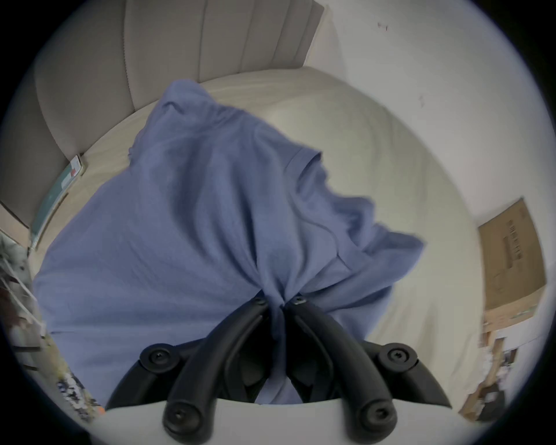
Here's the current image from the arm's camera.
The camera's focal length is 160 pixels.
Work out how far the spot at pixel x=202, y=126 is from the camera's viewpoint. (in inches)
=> Looks like 7 in.
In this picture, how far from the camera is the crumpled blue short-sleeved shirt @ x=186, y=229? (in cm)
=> Somewhere near 13 cm.
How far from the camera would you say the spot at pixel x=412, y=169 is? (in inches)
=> Maybe 13 in.
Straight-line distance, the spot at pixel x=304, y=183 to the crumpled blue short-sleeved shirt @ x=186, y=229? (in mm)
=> Roughly 132 mm in a straight line.
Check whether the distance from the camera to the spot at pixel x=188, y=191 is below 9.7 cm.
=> nope
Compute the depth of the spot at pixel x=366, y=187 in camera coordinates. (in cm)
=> The depth is 22 cm.
